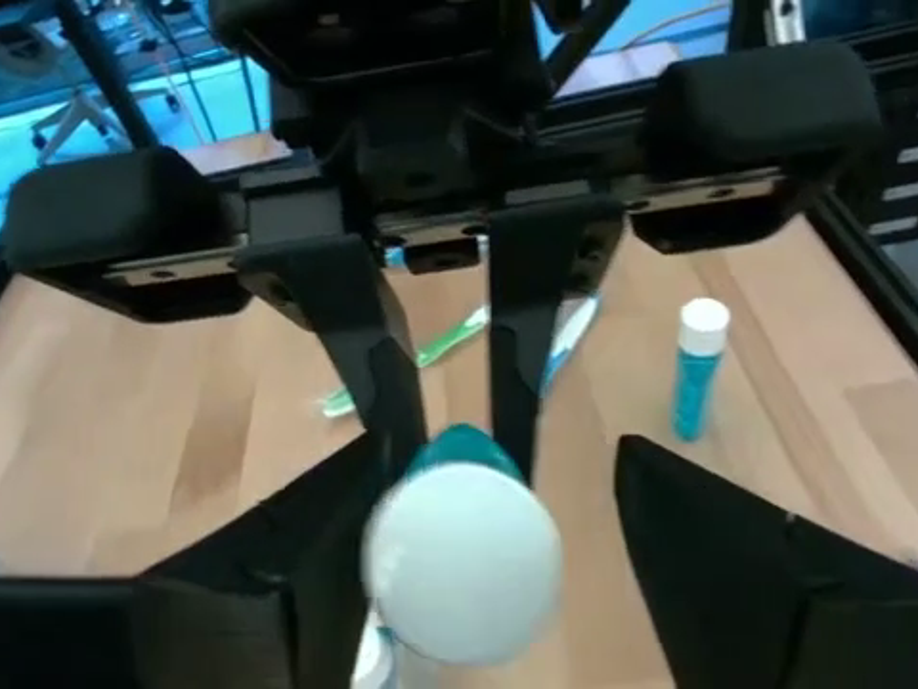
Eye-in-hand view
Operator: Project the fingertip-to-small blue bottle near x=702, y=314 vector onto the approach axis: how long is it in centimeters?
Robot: 19.7 cm.
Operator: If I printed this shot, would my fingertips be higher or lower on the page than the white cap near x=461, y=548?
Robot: Higher.
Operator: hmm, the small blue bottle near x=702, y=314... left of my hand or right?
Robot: Right.
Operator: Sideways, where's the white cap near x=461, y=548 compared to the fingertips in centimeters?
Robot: 0.8 cm left.
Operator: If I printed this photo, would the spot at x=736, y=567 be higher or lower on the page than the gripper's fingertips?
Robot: Lower.
